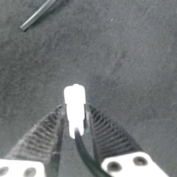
Out of the point at (19, 8) and the point at (75, 161), which one is the farther away?
=> The point at (75, 161).
Out of the point at (80, 45) and the point at (176, 151), which one is the farther away?
=> The point at (176, 151).
Depth of the point at (47, 70) from the viewer? [centimeters]
=> 14.6 centimeters.
Give the depth of the point at (41, 17) relative to the camera. [centimeters]
=> 13.7 centimeters.
Compute the depth of the point at (31, 82) in camera coordinates. [centimeters]
=> 14.6 centimeters.
